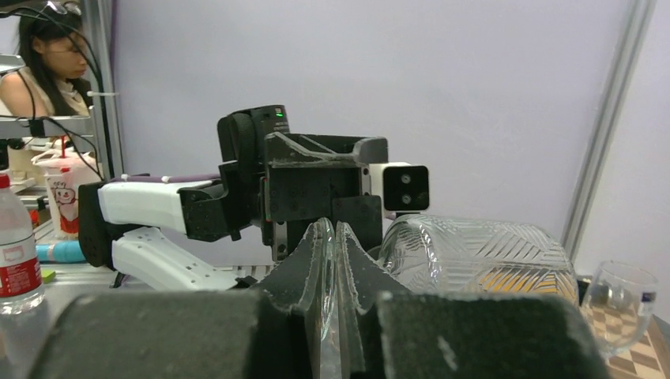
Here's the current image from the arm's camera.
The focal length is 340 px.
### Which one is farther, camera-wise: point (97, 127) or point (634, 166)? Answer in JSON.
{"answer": "point (634, 166)"}

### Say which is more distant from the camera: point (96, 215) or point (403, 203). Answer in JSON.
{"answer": "point (96, 215)"}

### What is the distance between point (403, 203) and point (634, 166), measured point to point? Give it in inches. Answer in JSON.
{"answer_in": 27.5}

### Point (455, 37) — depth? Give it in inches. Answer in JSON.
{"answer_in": 26.1}

